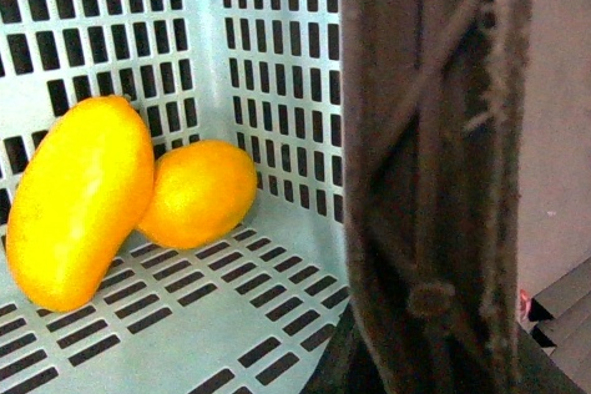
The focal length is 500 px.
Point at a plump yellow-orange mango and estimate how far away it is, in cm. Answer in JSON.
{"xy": [75, 203], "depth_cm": 26.5}
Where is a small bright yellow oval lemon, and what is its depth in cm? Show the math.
Position in the image: (200, 193)
Opposite edges: (184, 250), (218, 140)
Size in pixels = sqrt((218 - 184)^2 + (250 - 140)^2) = 115 px
Actual size: about 7.7 cm
Distance from the camera = focal length * actual size / size in pixels = 500 * 7.7 / 115 = 33.5 cm
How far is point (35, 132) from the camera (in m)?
0.277
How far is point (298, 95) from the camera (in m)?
0.304
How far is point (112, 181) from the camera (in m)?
0.276
